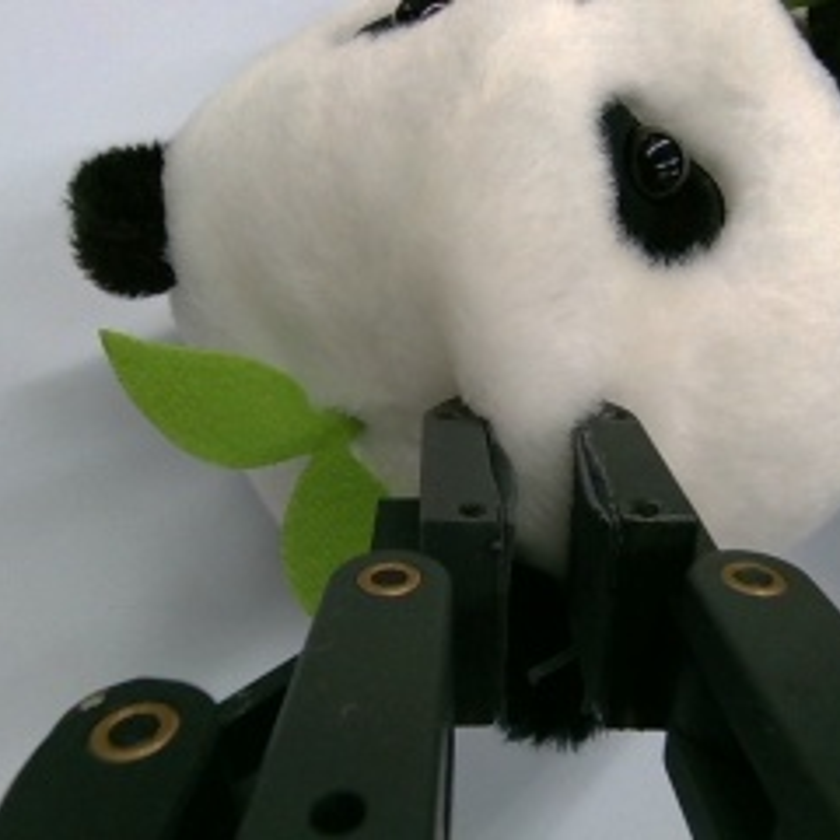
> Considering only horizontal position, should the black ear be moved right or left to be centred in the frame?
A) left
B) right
B
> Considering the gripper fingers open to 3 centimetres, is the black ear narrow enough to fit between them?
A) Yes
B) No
A
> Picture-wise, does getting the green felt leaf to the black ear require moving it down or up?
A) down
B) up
B
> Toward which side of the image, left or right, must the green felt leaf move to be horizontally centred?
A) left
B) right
B
